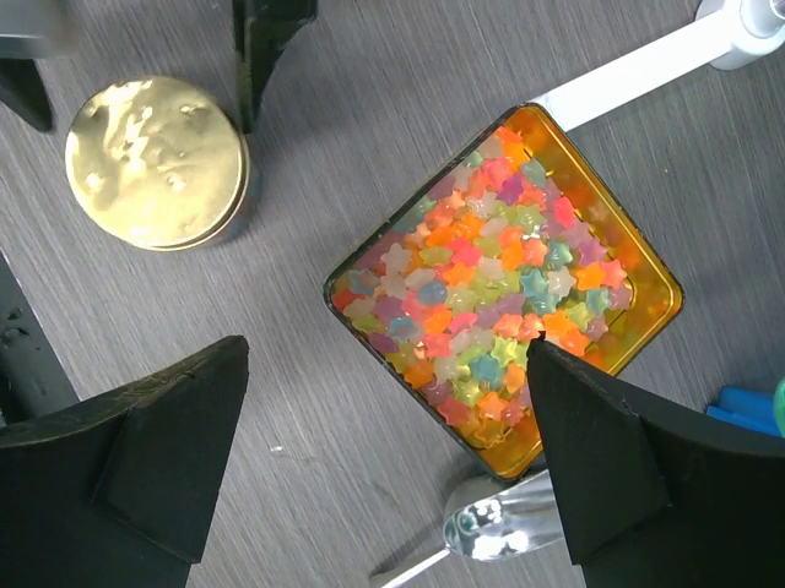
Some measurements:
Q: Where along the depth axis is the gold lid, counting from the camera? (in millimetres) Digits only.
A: 228
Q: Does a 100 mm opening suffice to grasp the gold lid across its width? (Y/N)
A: Y.
